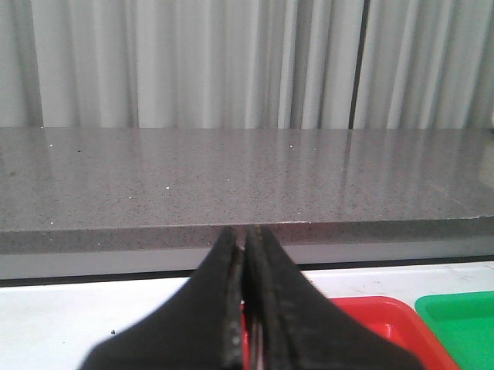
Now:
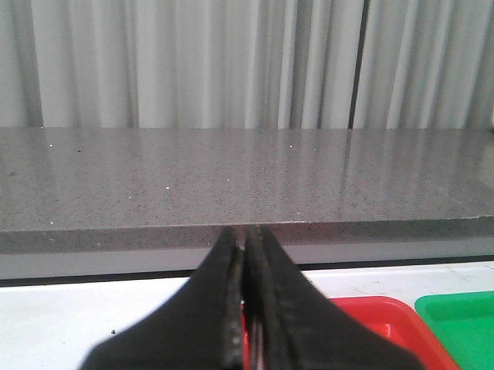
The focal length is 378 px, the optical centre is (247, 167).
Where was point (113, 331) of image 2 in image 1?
[113, 332]
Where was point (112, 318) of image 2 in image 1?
[112, 319]
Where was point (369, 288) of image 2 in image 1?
[369, 288]
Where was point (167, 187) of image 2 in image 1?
[167, 187]
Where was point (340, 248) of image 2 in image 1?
[340, 248]
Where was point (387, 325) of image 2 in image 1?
[387, 325]
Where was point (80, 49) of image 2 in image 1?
[80, 49]
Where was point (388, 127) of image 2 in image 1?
[389, 127]
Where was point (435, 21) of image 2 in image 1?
[435, 21]
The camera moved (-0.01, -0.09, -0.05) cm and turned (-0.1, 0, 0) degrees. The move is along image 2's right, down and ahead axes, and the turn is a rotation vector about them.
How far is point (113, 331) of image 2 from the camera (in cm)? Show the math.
Match in image 1: (113, 332)
Lens distortion: small
Corrected for the turn = (113, 332) rotated by (0.1, 0, 0) degrees = (113, 331)
Disparity in x = 113 − 113 = 0 px, too small to triangulate
Estimated depth ≈ 50.8 cm
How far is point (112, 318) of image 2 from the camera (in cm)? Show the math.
Match in image 1: (112, 319)
Lens distortion: small
Corrected for the turn = (112, 319) rotated by (0.1, 0, 0) degrees = (112, 318)
Disparity in x = 112 − 112 = 0 px, too small to triangulate
Estimated depth ≈ 53.3 cm
